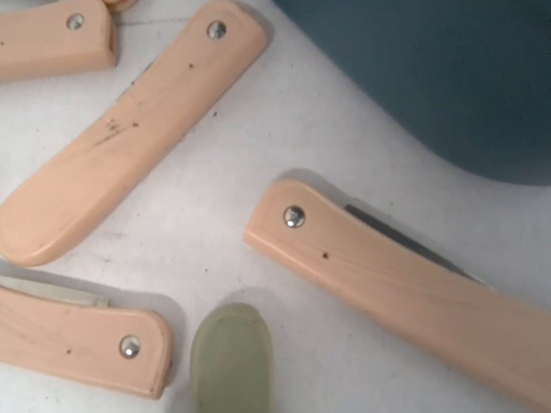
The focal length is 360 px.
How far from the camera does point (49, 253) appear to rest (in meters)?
0.094

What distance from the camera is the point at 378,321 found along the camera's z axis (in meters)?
0.095

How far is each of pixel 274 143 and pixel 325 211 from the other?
2.7cm

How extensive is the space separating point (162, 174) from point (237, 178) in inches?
0.92

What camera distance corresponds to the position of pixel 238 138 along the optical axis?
11.2 cm

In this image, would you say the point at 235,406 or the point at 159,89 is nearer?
the point at 235,406

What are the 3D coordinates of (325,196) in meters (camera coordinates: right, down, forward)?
(0.013, -0.002, 0.101)

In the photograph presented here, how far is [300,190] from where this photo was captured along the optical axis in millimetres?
100

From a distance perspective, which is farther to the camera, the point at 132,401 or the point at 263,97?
the point at 263,97

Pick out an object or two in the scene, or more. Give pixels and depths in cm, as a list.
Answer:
- pink knives (11,321): 8.8 cm

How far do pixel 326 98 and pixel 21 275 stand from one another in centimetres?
10.7

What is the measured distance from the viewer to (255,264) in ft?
0.339

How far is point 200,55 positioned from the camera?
0.107 m

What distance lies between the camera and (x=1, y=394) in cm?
9.1

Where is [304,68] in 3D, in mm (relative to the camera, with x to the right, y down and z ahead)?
(8, -39, 118)

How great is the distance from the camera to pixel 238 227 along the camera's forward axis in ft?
0.347

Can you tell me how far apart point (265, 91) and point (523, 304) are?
87mm
